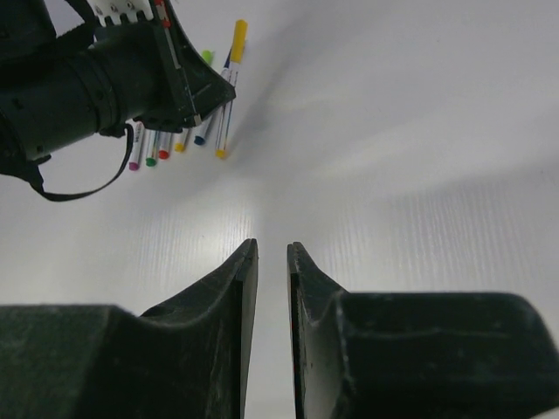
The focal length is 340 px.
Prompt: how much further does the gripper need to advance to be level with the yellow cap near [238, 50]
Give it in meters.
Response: 0.272 m

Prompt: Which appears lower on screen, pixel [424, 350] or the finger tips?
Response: pixel [424, 350]

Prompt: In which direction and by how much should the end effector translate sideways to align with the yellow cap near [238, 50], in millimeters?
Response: 48 mm left

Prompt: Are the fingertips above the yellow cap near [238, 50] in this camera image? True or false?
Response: false

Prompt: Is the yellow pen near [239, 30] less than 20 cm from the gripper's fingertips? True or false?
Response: false

